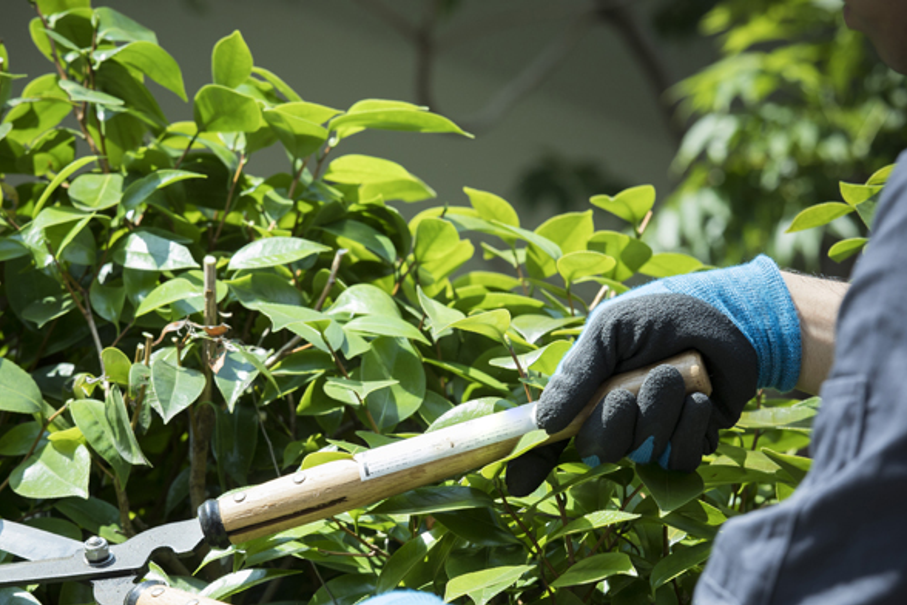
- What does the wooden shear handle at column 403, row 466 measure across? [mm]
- 28 mm or so.
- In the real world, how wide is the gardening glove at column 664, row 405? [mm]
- 108 mm
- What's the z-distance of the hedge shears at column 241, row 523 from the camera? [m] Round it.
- Somewhere near 0.71 m.
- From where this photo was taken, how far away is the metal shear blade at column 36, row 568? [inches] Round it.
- 29 in from the camera.
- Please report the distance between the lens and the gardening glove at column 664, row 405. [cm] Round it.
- About 71 cm from the camera.
